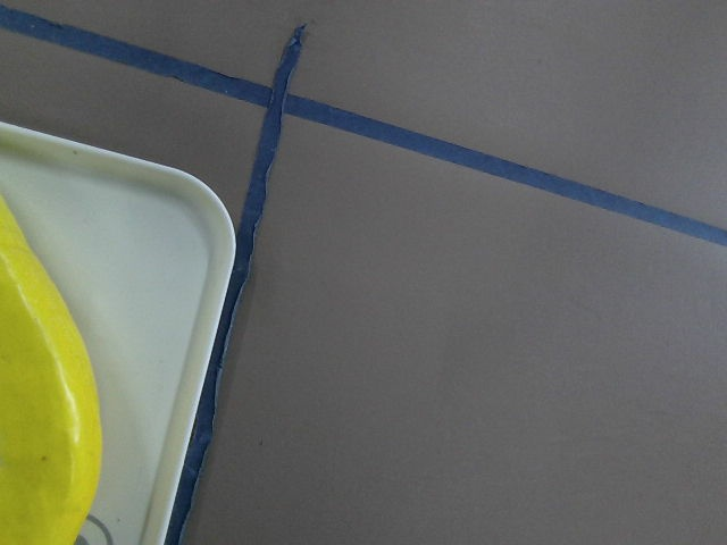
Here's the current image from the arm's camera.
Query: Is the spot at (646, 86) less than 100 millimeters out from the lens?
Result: no
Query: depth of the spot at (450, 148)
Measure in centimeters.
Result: 28.3
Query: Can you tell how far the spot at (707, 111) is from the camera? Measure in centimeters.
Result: 32.8
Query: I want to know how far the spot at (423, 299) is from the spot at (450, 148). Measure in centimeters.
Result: 8.2
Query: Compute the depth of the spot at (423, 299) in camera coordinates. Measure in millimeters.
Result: 278
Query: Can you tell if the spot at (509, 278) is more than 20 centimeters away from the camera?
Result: yes
